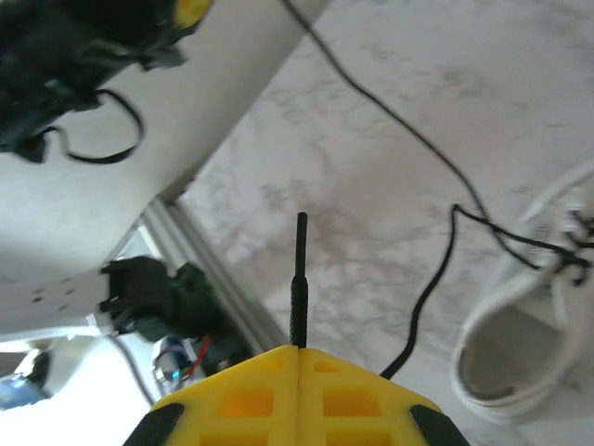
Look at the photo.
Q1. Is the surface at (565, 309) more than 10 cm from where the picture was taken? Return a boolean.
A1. True

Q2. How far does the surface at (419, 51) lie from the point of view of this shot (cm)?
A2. That's 48.3 cm.

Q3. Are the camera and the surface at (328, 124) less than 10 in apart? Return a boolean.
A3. False

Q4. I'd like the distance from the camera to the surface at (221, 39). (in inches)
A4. Maybe 25.2 in.

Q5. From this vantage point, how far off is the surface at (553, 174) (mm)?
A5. About 335 mm from the camera.

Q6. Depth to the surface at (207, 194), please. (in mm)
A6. Depth: 630 mm.

